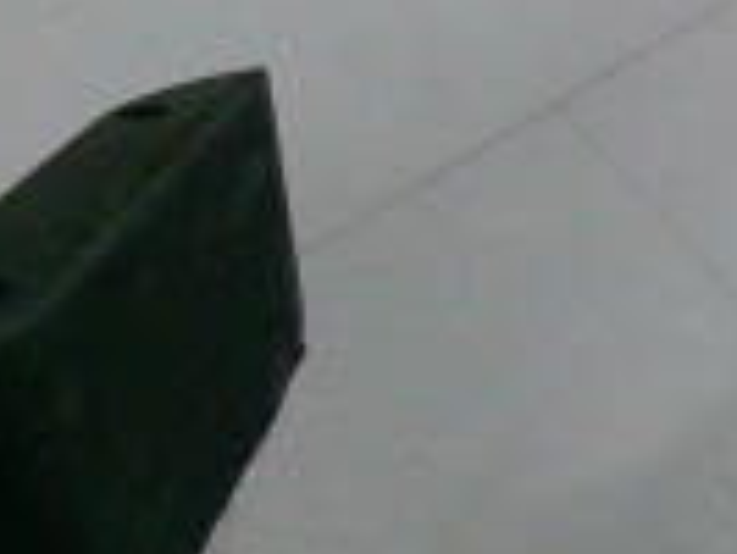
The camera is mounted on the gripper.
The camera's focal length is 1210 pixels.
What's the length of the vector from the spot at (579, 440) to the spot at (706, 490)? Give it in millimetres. About 18 mm
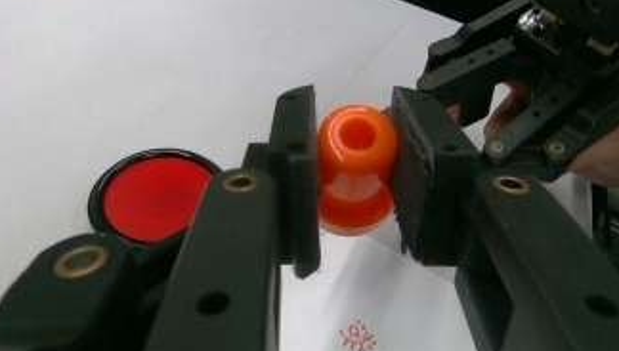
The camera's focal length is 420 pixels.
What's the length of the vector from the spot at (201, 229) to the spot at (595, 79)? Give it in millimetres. About 170 mm
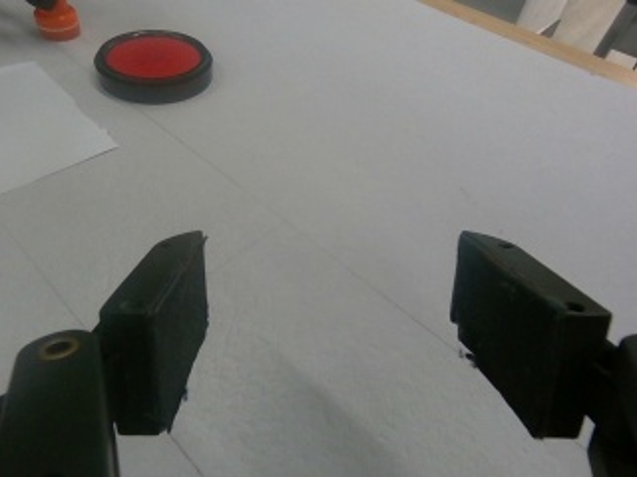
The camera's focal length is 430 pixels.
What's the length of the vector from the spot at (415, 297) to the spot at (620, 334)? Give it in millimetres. About 84 mm
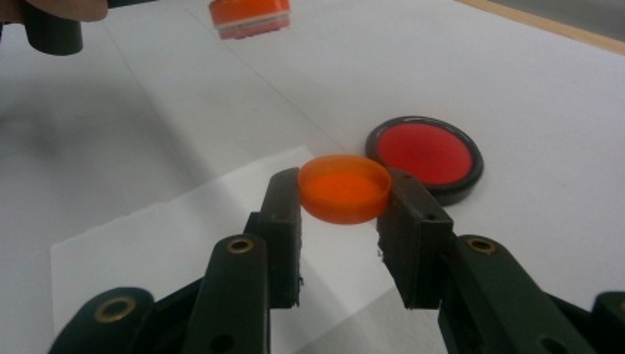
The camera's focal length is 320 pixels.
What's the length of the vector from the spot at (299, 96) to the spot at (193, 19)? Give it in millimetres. About 194 mm
